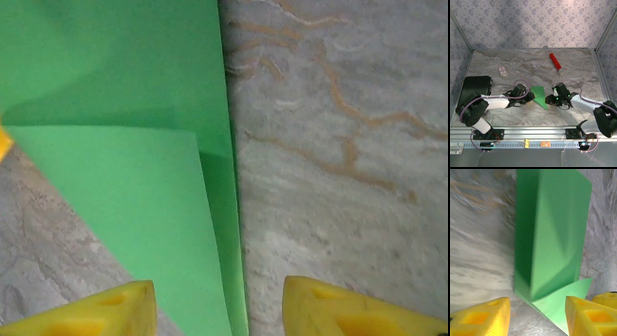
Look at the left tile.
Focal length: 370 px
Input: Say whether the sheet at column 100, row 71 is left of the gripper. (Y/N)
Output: Y
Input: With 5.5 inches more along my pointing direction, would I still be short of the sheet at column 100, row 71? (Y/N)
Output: N
